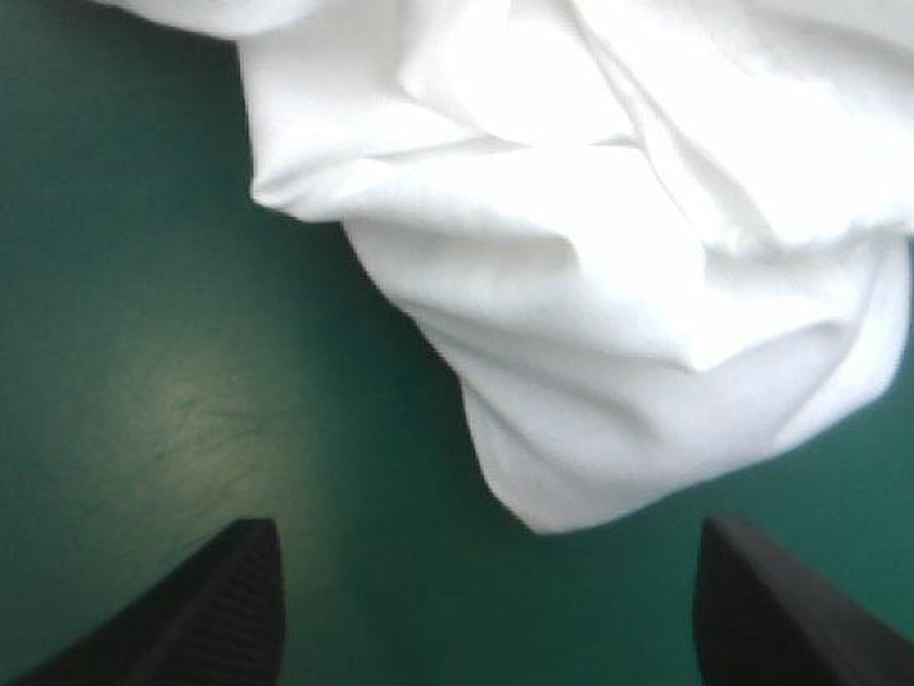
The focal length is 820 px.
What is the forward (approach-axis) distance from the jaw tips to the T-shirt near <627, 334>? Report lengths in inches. 0.5 in more.
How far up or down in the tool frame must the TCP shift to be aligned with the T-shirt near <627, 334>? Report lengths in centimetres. It's 3.3 cm up.
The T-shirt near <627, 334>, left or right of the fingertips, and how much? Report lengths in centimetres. Probably 1.9 cm right.
